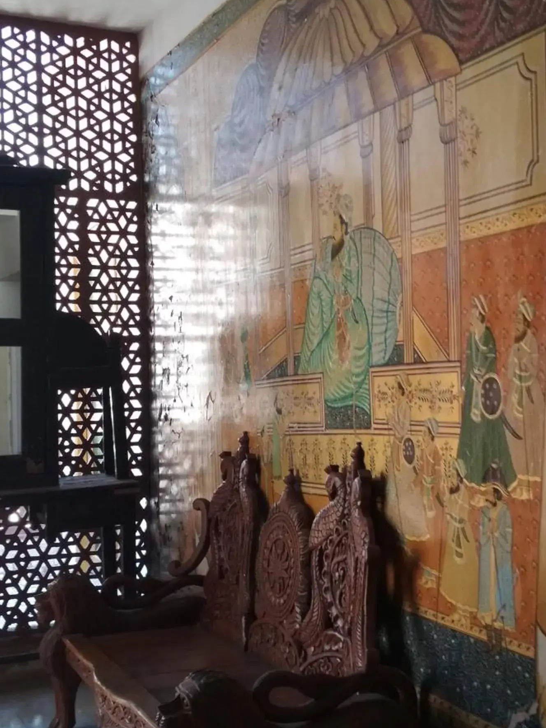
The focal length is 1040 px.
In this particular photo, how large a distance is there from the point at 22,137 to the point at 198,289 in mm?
1318

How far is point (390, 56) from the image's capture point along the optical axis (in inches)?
122

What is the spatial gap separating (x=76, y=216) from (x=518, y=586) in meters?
3.46

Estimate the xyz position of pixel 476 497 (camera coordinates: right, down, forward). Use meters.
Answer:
(0.53, 0.35, 2.68)

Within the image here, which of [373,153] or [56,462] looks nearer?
[373,153]

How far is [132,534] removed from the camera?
4.83 m

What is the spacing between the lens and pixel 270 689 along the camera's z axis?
110 inches

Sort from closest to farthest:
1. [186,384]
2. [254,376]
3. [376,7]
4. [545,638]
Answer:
[545,638], [376,7], [254,376], [186,384]

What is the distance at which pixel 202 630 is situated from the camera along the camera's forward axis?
4.11 meters

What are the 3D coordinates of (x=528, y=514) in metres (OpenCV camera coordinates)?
(0.62, 0.37, 2.50)

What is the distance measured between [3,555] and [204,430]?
1283mm

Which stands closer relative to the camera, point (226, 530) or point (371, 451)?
point (371, 451)

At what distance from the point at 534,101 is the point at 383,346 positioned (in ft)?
3.00

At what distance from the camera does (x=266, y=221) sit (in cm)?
395

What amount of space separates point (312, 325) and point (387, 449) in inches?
25.6

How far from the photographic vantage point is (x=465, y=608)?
2.73m

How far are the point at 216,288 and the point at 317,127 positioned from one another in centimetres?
111

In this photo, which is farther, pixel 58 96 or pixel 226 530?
pixel 58 96

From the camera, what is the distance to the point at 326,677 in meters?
2.82

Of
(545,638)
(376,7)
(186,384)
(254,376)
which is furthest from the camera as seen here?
(186,384)

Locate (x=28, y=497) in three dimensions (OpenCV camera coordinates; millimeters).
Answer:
(-1062, 581, 4552)

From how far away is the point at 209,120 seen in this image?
14.9 feet

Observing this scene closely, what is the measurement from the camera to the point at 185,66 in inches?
192
